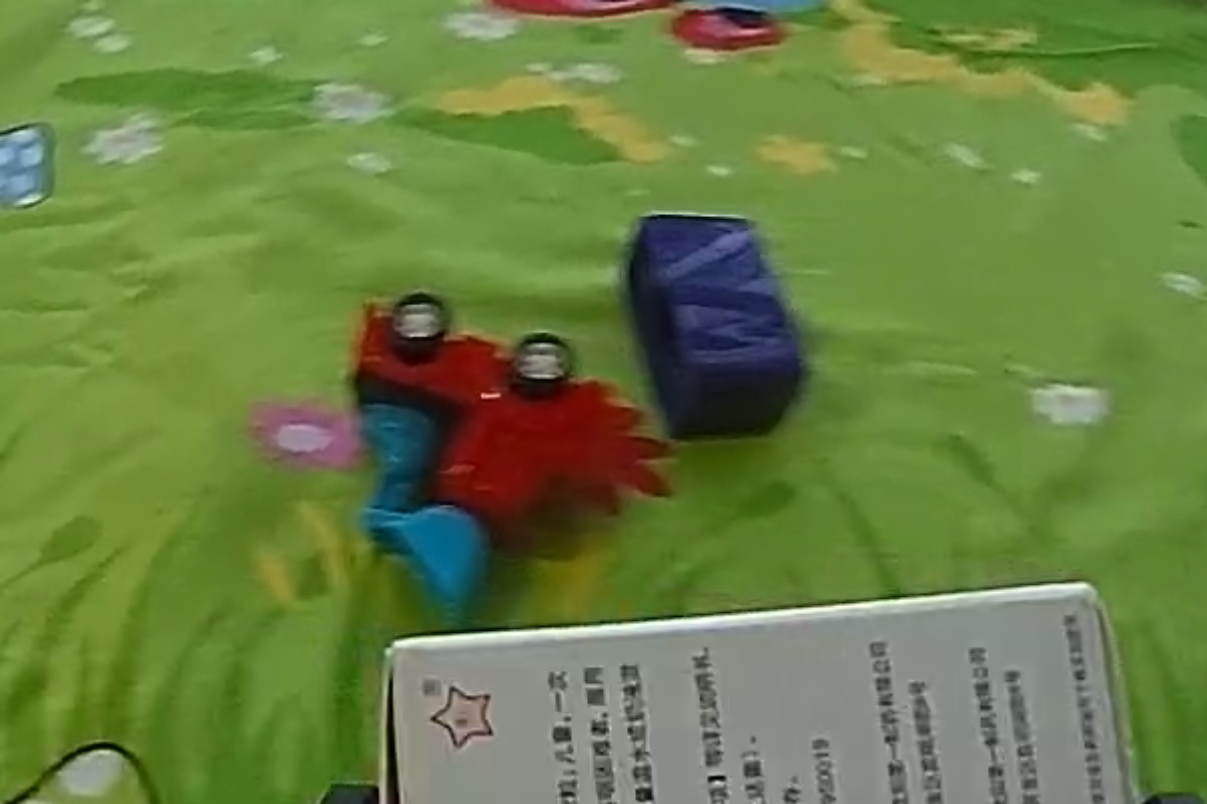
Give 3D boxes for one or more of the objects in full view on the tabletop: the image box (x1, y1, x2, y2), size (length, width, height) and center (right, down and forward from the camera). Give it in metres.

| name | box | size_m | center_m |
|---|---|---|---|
| red toy | [355, 295, 668, 539] | [0.064, 0.034, 0.035] | [-0.019, 0.009, 0.245] |

